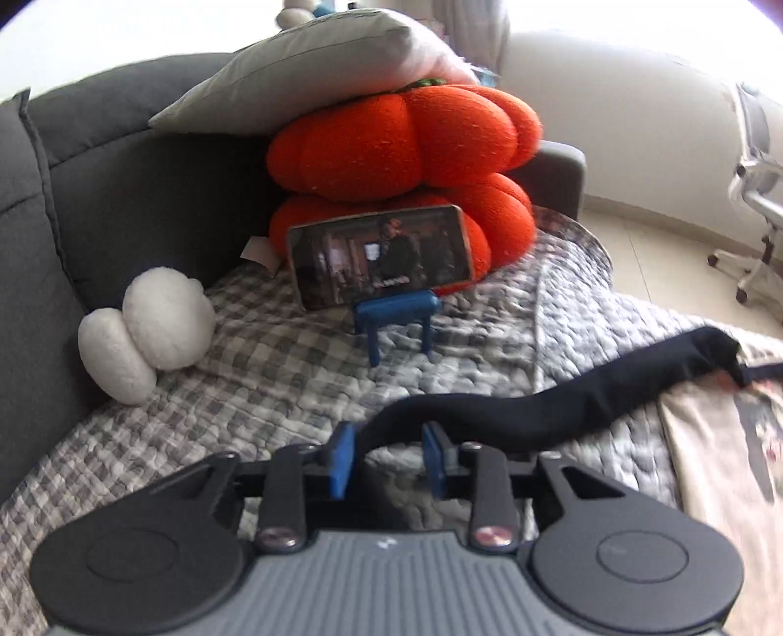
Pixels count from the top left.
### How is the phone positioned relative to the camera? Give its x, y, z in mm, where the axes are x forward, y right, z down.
313, -8, -78

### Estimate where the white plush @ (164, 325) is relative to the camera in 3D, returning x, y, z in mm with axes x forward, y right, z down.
302, -209, -19

